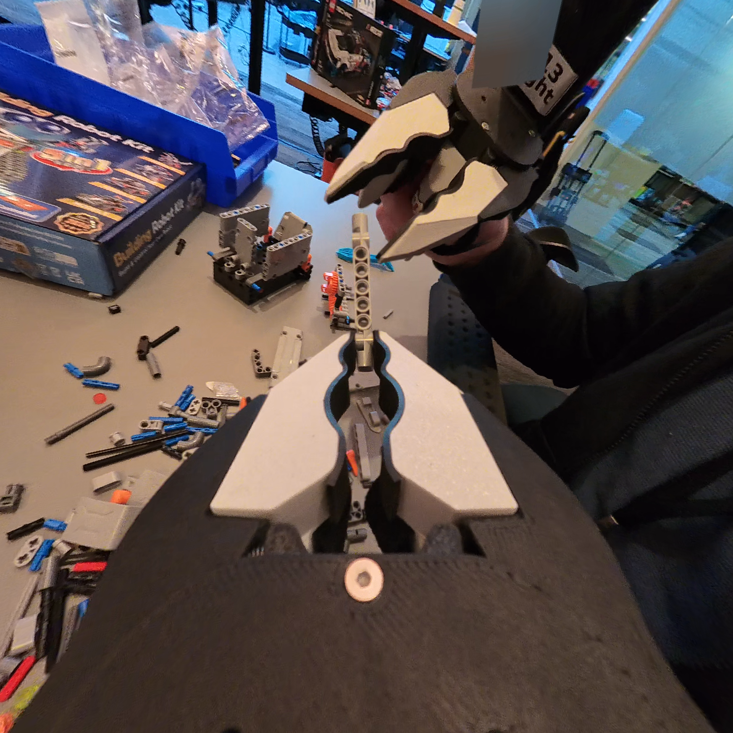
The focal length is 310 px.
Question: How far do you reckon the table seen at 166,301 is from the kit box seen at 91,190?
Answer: 4.8 inches

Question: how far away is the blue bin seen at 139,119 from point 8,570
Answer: 18.8 inches

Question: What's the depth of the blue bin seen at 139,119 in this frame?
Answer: 15.0 inches

